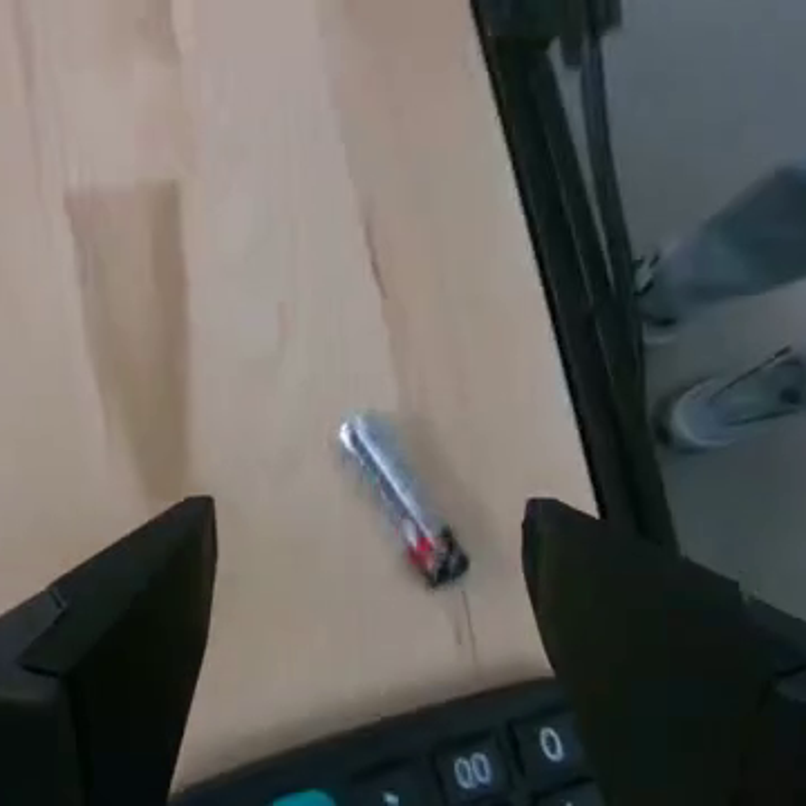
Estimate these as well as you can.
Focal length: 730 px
Say the robot moves its gripper 80 millimeters forward in the direction it's pointing. Would the fingertips end up short of where they'd be level with the black calculator at (491, 771)?
(A) Yes
(B) No
B

which way should the gripper go, right or left, to give the small silvery battery at (401, 498) more room?
(A) right
(B) left
B

would moving the black calculator at (491, 771) left put more distance between it and the gripper?
(A) Yes
(B) No
B

Will moving the gripper forward by 170 millimeters overshoot the small silvery battery at (401, 498) at the fingertips?
(A) Yes
(B) No
A

